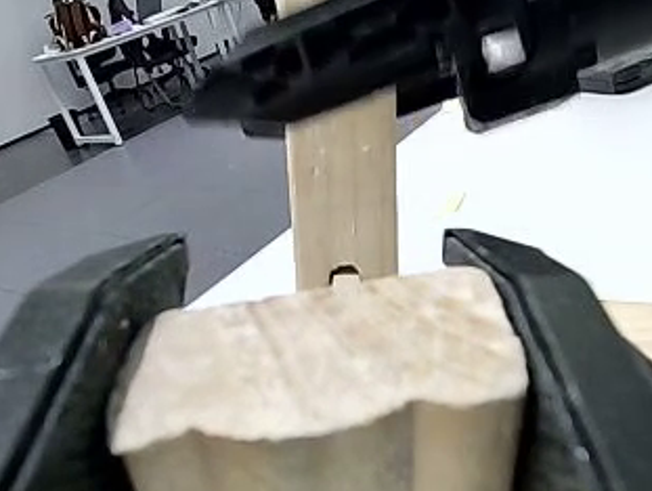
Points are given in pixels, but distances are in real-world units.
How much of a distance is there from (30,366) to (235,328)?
20mm

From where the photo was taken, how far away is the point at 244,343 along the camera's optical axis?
0.067 metres

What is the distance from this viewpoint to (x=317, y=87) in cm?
17.2

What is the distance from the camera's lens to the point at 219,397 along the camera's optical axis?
0.062 m

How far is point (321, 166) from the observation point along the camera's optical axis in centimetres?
19.7

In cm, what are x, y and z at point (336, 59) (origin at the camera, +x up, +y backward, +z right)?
(5.0, -16.8, 0.3)

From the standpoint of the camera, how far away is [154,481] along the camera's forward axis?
0.063 m

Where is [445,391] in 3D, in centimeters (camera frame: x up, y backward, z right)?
(-1.3, -5.8, 1.1)

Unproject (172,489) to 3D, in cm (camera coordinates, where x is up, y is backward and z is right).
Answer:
(-2.4, -6.3, -1.5)

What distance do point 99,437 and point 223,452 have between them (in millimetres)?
14

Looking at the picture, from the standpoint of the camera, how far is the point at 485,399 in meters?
0.057

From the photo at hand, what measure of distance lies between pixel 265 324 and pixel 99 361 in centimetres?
1.7

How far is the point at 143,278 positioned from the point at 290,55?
106mm

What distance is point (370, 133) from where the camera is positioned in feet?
0.646

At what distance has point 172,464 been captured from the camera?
0.201ft

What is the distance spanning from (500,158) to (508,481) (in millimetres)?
611

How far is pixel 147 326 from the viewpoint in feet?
0.247

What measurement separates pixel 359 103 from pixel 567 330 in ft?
0.415
